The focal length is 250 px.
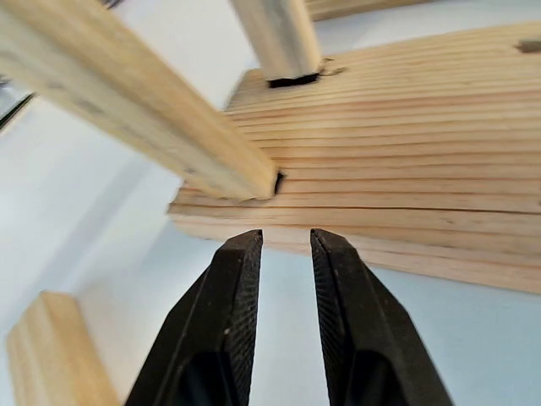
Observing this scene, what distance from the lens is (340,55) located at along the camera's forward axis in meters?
0.18

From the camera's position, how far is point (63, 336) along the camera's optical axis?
5.67 inches

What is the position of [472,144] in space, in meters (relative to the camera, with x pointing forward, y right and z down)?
(0.108, 0.082, -0.032)

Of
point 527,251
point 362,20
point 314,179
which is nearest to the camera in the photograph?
point 527,251

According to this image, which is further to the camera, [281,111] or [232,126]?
[281,111]

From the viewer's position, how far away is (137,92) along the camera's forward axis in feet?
0.24

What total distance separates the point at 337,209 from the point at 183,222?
3.61 inches

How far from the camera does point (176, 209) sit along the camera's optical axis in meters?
0.15

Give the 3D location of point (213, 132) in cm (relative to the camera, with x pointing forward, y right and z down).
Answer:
(9.6, -2.4, -3.3)

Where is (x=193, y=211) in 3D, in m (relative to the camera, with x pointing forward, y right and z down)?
(0.144, -0.047, -0.004)

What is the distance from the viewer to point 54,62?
6.4 centimetres

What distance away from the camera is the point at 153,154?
10.0 cm

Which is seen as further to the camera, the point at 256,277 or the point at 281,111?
the point at 281,111

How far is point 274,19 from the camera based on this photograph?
143 millimetres

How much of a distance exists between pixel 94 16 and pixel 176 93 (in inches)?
1.01

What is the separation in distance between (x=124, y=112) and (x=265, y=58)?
11.6 cm

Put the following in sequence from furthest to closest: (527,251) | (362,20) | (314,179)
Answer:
(362,20), (314,179), (527,251)

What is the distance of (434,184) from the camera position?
105mm

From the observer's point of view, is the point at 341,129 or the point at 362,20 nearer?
the point at 341,129

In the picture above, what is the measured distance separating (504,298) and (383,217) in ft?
0.17

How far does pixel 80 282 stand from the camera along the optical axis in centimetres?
18.2

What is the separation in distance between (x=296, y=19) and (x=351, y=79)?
0.151ft

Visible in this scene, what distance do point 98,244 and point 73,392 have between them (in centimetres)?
10.8
